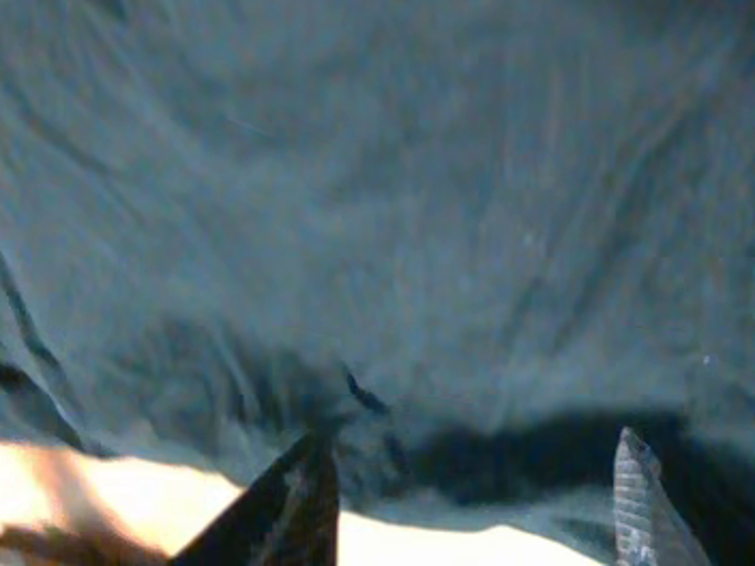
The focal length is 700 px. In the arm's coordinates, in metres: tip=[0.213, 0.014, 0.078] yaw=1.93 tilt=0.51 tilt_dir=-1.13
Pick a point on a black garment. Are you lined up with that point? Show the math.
Black garment: pixel (395, 133)
Going straight down, the gripper lands at: (657, 227)
Gap right in the image ≈ -0.074 m
Gap up in the image ≈ 0.010 m
Image right, in the arm's axes = (cos(yaw), sin(yaw)) = (cos(1.93), sin(1.93)) = (-0.352, 0.936)
Image up, in the arm's axes = (-sin(yaw), cos(yaw)) = (-0.936, -0.352)
Move = gap right * image right + gap up * image up = -0.074 * (-0.352, 0.936) + 0.010 * (-0.936, -0.352) = (0.017, -0.073) m
New position = tip + move = (0.213, 0.014) + (0.017, -0.073) = (0.230, -0.059) m
Length of the move = sqrt(0.017^2 + (-0.073)^2) = 0.075 m
Lined up (within 0.02 m)? 0.075 >= 0.02, so no
